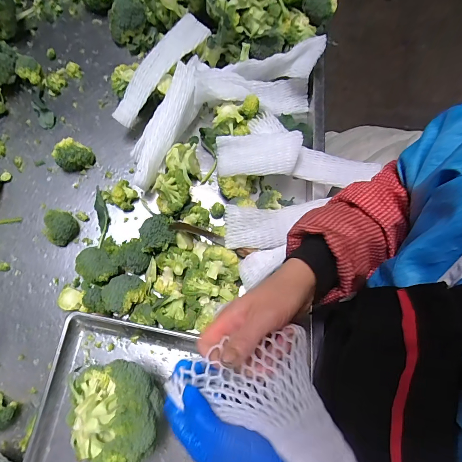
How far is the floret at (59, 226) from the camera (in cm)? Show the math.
Opposite edges: (61, 210), (61, 247)
Actual size ~ 6.6 cm
Size in pixels = 247 - 210 = 37 px
Focal length ~ 310 px
Depth = focal length * actual size / size in pixels = 310 * 6.6 / 37 = 55.3 cm
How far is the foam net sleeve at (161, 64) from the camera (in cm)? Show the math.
Opposite edges: (198, 21), (115, 119)
Actual size ~ 23.7 cm
Size in pixels = sqrt((198 - 115)**2 + (119 - 21)**2) = 128 px
Depth = focal length * actual size / size in pixels = 310 * 23.7 / 128 = 57.4 cm
